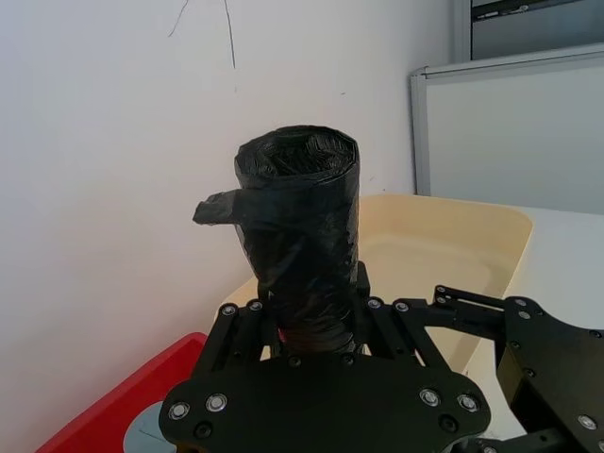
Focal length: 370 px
Query: Pixel (173, 174) vs pixel (26, 107), which is nearer the lens?
Result: Pixel (26, 107).
Query: Pixel (184, 400) vs pixel (238, 104), which is nearer the lens?
Result: Pixel (184, 400).
Query: Pixel (65, 158) vs pixel (129, 312), which is nearer the lens?
Result: Pixel (65, 158).
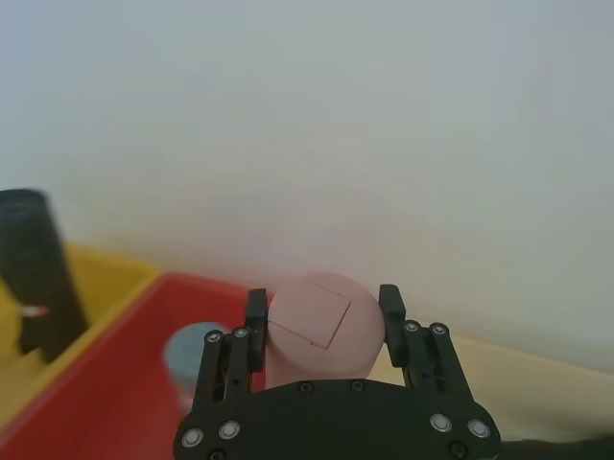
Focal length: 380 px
Query: Pixel (448, 308) vs pixel (556, 37), which is nearer the lens?
Result: Pixel (556, 37).
Query: Pixel (285, 116) vs pixel (28, 96), which is nearer the lens?
Result: Pixel (285, 116).
Query: Pixel (387, 425) vs pixel (281, 276), which is nearer the lens?
Result: Pixel (387, 425).
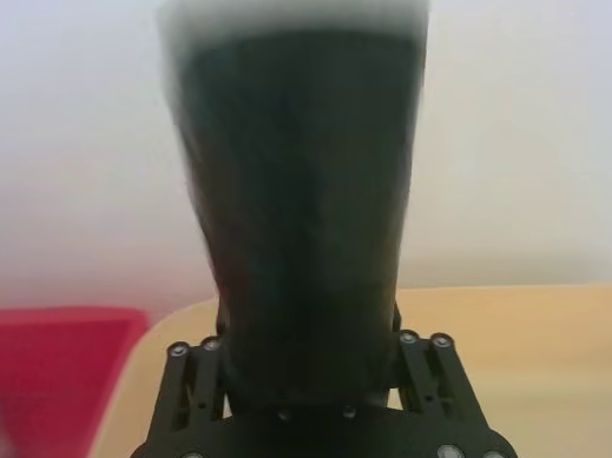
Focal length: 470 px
Query: Pixel (429, 407) vs pixel (445, 240), which is nearer the lens?
Result: Pixel (429, 407).
Query: Pixel (609, 287) vs pixel (335, 369), which is nearer the lens?
Result: Pixel (335, 369).
Query: Pixel (293, 357) vs pixel (272, 160), which is nearer the lens?
Result: Pixel (272, 160).
